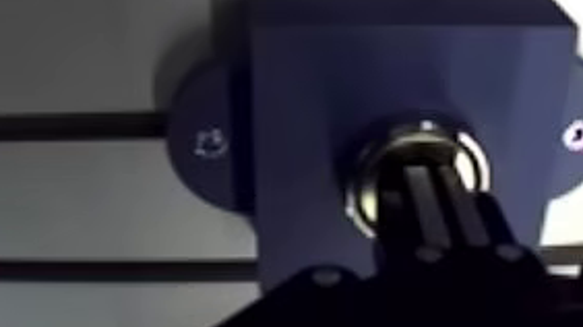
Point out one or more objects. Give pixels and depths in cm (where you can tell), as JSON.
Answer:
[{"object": "blue housing", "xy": [395, 56], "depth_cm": 17.4}, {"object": "metal bearing", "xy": [418, 135], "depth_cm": 17.6}, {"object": "small screw", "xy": [579, 133]}]

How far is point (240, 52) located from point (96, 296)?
96mm

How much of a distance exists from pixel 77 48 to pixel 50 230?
0.06 metres

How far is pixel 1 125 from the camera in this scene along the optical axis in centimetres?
21.2

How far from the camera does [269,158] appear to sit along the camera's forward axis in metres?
0.18

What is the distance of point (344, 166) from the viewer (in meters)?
0.19

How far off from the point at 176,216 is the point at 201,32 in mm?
57

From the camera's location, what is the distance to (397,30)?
171 mm

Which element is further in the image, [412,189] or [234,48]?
[234,48]

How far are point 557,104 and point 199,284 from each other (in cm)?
11.8

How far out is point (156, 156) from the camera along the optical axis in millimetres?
214

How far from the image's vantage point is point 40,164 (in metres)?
0.21

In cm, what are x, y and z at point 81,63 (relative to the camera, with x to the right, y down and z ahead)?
(-5.4, -2.5, 19.8)

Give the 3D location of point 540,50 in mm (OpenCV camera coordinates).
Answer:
(57, -25, 174)

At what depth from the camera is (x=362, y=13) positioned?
0.577ft

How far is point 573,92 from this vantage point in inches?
7.72

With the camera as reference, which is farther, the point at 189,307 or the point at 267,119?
the point at 189,307

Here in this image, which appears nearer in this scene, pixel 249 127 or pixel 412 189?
pixel 412 189
